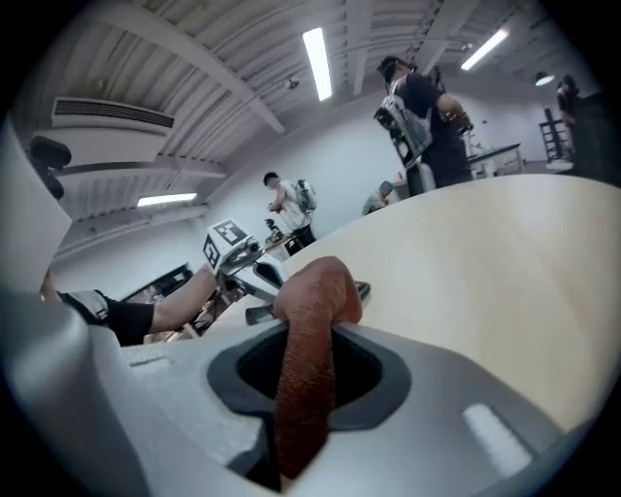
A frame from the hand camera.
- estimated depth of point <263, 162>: 3.09 m.
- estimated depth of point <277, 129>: 2.61 m.
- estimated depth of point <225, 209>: 3.63 m.
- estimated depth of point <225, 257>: 0.23 m.
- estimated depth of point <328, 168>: 2.91 m.
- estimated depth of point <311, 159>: 2.90 m.
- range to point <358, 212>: 3.08 m.
